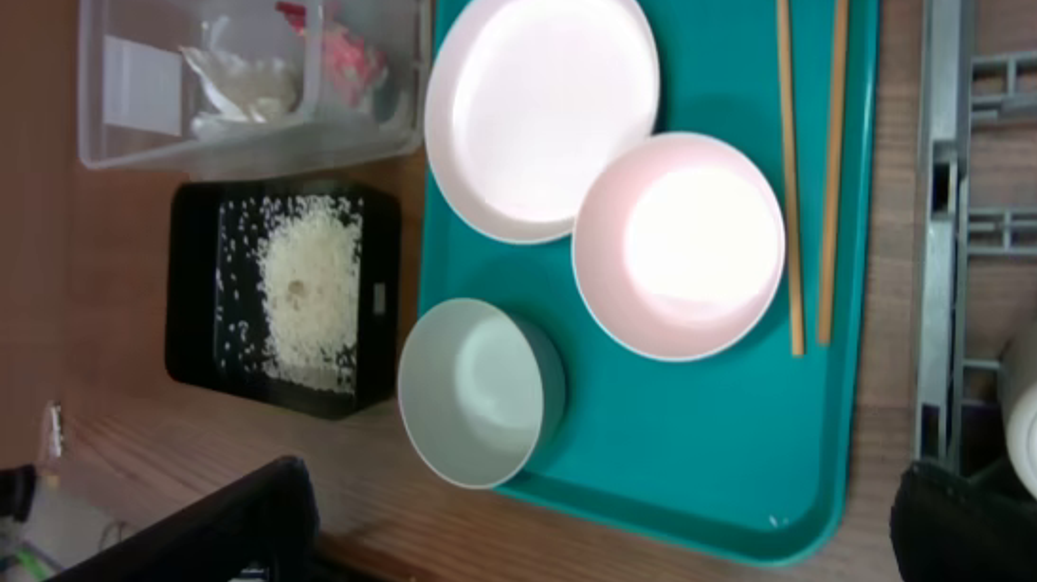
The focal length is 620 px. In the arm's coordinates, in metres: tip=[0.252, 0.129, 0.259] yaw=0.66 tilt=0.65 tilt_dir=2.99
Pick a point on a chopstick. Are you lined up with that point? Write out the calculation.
Chopstick: at (793, 306)
Going straight down, the gripper lands at: (830, 345)
Error right in the image: about -0.018 m
Error up in the image: about 0.021 m
Image right, in the arm's axes = (cos(yaw), sin(yaw)) = (cos(0.66), sin(0.66)) = (0.790, 0.613)
Image up, in the arm's axes = (-sin(yaw), cos(yaw)) = (-0.613, 0.790)
Move = error right * image right + error up * image up = -0.018 * (0.790, 0.613) + 0.021 * (-0.613, 0.790) = (-0.027, 0.006) m
New position = tip + move = (0.252, 0.129) + (-0.027, 0.006) = (0.225, 0.135) m
Distance to move = sqrt((-0.027)^2 + 0.006^2) = 0.028 m
Lined up (within 0.02 m)? 0.028 >= 0.02, so no
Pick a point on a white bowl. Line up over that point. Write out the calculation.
White bowl: at (482, 374)
Going straight down, the gripper lands at: (830, 345)
Error right in the image: about -0.236 m
Error up in the image: about -0.033 m
Image right, in the arm's axes = (cos(yaw), sin(yaw)) = (cos(0.66), sin(0.66)) = (0.790, 0.613)
Image up, in the arm's axes = (-sin(yaw), cos(yaw)) = (-0.613, 0.790)
Move = error right * image right + error up * image up = -0.236 * (0.790, 0.613) + (-0.033) * (-0.613, 0.790) = (-0.166, -0.171) m
New position = tip + move = (0.252, 0.129) + (-0.166, -0.171) = (0.086, -0.042) m
Distance to move = sqrt((-0.166)^2 + (-0.171)^2) = 0.238 m
Lined up to begin with (within 0.02 m)? 0.238 >= 0.02, so no
